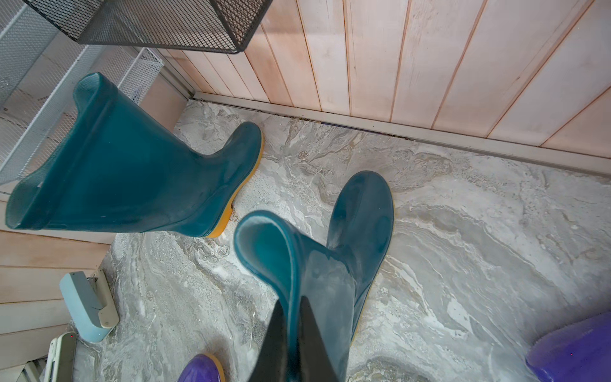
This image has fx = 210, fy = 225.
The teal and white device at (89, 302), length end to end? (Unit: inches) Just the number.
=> 5.6
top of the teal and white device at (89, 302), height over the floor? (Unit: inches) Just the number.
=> 2.6
